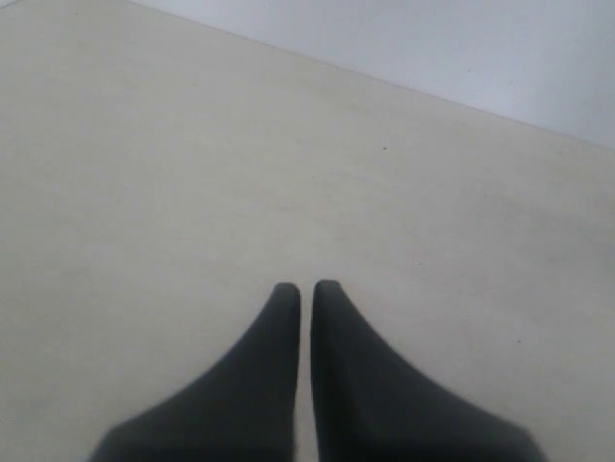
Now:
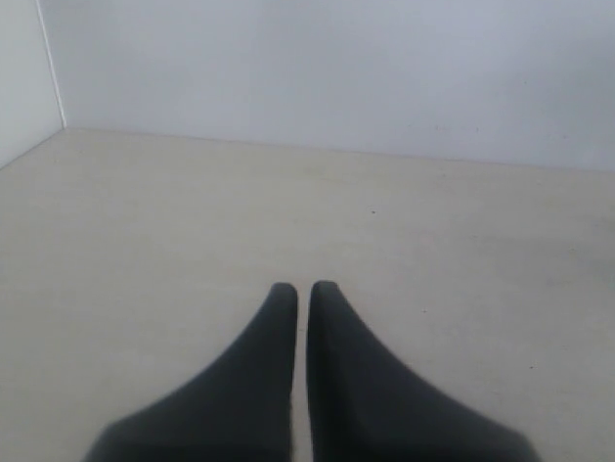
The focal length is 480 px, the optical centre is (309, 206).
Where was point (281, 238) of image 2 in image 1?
[279, 154]
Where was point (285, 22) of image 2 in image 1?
out of view
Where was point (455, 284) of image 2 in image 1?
[450, 242]
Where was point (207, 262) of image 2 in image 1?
[197, 163]
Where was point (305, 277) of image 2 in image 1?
[298, 202]
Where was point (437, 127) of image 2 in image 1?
[468, 71]
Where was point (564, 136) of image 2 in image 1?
[595, 111]
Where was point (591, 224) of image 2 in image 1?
[598, 209]
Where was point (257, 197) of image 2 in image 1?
[262, 104]
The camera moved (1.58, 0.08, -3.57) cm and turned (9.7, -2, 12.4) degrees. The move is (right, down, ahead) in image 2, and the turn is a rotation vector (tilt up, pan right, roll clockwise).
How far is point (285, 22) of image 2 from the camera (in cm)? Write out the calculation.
Match in image 1: out of view, so can't triangulate
Estimated depth ≈ 62.4 cm
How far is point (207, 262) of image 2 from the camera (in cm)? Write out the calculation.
Match in image 1: (197, 163)
Lens distortion: small
Without the rotation = (197, 163) rotated by (-9.7, 2, -12.4) degrees = (216, 267)
Disparity in x = 216 − 207 = 9 px, too small to triangulate
Estimated depth ≈ 46.0 cm
